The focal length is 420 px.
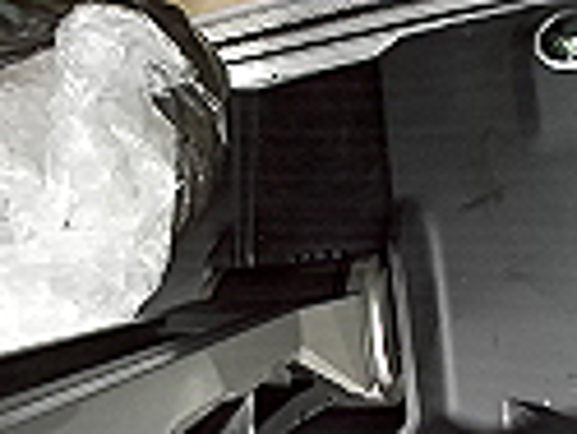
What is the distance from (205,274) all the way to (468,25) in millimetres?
400

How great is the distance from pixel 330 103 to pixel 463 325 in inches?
10.69

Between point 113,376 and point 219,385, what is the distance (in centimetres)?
4.9

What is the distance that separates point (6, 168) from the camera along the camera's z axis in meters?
0.282

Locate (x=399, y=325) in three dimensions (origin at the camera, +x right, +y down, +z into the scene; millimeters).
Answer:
(104, 103, 386)

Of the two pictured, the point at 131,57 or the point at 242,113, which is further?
the point at 242,113

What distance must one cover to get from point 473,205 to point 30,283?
358 mm

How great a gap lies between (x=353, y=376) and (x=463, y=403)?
134 millimetres

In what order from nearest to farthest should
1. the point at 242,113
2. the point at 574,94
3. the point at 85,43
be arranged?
1. the point at 85,43
2. the point at 574,94
3. the point at 242,113

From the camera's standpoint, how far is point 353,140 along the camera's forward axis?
448 mm

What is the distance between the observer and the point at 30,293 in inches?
10.89

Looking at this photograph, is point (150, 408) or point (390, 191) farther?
point (390, 191)

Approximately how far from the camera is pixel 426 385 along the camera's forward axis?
0.380 metres

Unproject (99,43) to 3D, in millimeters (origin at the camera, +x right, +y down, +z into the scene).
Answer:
(-114, -106, 264)

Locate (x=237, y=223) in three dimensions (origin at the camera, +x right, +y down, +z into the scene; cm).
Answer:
(-6.0, 0.8, 51.2)

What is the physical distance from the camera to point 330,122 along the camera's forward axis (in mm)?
465

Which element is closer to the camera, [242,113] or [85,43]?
[85,43]

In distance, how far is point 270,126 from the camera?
1.660 ft

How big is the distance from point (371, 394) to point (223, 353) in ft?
0.770

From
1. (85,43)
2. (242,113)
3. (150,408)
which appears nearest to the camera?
(150,408)

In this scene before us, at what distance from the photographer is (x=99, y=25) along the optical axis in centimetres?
25.5

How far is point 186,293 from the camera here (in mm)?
525

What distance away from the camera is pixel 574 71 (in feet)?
1.168
